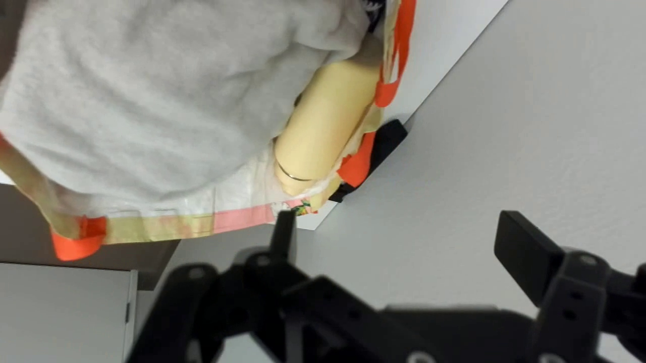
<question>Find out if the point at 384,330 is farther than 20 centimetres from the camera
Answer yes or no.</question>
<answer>no</answer>
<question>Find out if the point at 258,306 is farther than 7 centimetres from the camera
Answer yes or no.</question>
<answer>yes</answer>
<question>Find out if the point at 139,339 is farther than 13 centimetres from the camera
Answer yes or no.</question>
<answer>no</answer>
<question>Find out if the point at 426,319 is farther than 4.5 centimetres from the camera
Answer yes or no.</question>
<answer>yes</answer>
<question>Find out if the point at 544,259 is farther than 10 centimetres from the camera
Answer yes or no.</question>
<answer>yes</answer>
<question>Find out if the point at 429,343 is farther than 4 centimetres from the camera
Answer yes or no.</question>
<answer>yes</answer>
